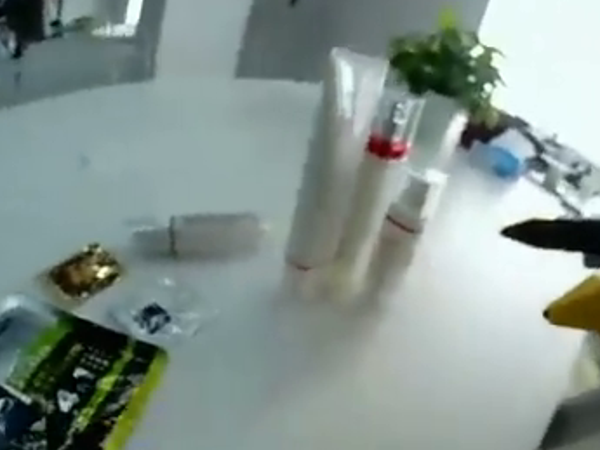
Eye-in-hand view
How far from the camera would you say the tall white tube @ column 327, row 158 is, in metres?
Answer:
Roughly 0.229 m from the viewpoint.
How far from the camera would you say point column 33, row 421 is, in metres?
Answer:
Roughly 0.150 m from the viewpoint.
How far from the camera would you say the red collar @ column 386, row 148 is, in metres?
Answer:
Roughly 0.262 m from the viewpoint.
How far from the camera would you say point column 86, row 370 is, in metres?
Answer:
Roughly 0.190 m from the viewpoint.
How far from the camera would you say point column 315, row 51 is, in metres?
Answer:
Roughly 2.812 m from the viewpoint.
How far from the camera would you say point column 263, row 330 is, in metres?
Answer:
Roughly 0.254 m from the viewpoint.
